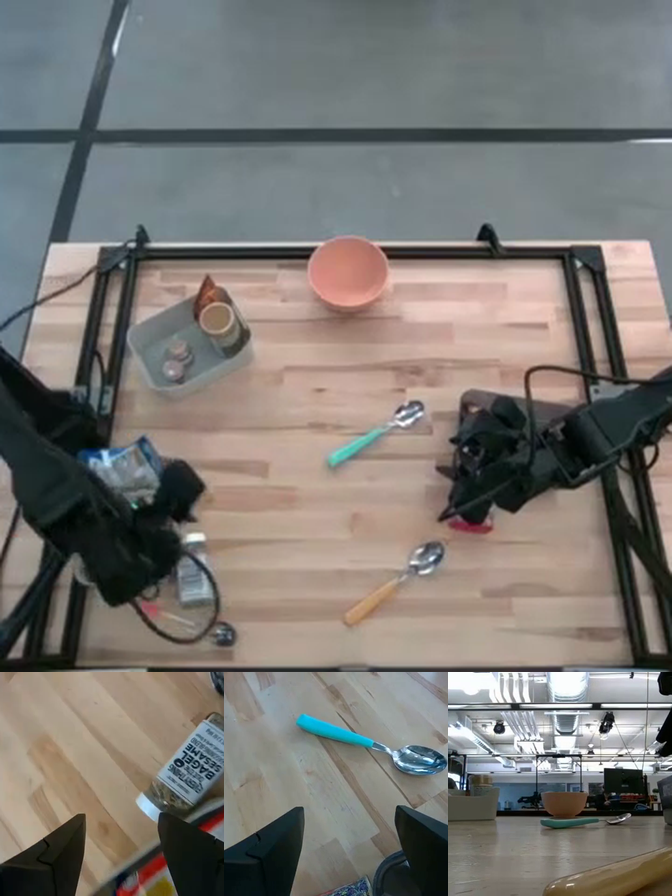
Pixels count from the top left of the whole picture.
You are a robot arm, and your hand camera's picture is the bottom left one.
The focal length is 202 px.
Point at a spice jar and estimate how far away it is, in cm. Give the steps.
Position in the image: (195, 766)
Endpoints: (174, 754), (211, 786)
Apparent span = sqrt((211 - 174)^2 + (786 - 754)^2) = 49 px
Physical span: about 4.2 cm
Distance from the camera = focal length * physical span / apparent span = 202 * 4.2 / 49 = 17.3 cm
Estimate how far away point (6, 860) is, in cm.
29.8
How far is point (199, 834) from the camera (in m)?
0.077
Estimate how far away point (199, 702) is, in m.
0.209
